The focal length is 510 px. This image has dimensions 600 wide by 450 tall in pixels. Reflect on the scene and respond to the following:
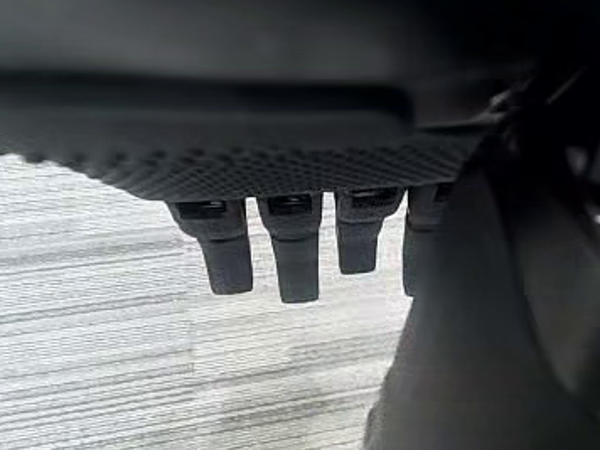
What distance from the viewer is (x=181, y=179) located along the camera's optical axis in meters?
0.088

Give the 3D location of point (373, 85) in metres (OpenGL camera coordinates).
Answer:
(0.009, 0.017, -0.061)

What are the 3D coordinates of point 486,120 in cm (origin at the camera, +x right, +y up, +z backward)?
(2.4, 1.4, -6.5)

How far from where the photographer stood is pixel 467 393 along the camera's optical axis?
66 millimetres

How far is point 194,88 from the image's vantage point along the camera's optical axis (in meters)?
0.063

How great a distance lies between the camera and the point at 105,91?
0.063m

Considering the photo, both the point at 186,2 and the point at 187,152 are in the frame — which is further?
the point at 187,152

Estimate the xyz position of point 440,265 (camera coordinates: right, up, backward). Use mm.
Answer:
(20, -6, -72)

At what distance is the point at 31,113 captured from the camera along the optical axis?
65 millimetres

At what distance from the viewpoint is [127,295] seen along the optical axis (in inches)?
22.48

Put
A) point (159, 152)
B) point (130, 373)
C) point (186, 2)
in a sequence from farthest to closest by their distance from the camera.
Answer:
point (130, 373) > point (159, 152) > point (186, 2)

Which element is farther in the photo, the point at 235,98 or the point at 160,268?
the point at 160,268

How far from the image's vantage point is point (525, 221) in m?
0.057

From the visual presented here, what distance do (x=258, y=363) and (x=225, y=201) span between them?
0.479 meters

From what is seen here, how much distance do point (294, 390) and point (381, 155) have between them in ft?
1.681

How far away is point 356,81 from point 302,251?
99 millimetres

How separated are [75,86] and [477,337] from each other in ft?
0.191

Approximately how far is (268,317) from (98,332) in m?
0.182

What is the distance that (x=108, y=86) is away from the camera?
63 mm

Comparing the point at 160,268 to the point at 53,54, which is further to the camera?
the point at 160,268

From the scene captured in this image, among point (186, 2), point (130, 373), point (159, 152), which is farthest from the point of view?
point (130, 373)

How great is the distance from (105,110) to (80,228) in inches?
22.43

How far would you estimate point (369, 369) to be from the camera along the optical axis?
557 mm
